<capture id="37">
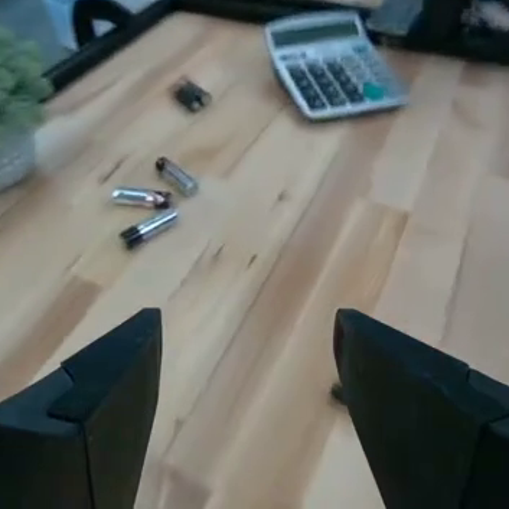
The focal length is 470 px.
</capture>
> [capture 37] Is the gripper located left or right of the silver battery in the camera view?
Right.
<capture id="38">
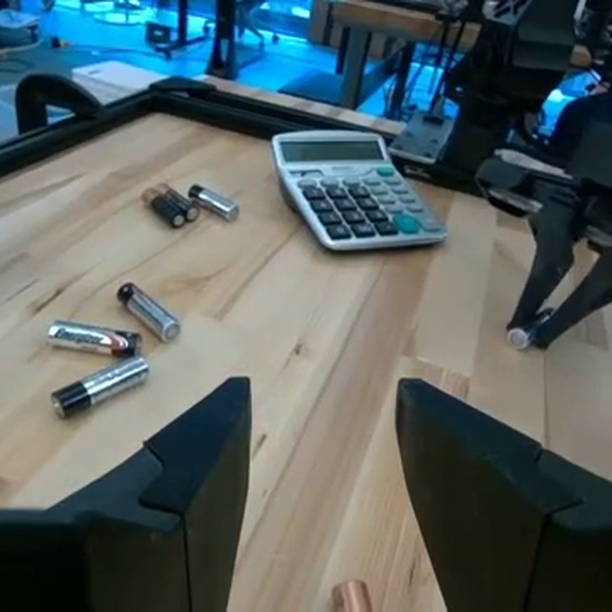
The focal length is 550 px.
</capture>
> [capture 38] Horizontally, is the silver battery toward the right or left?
Left.
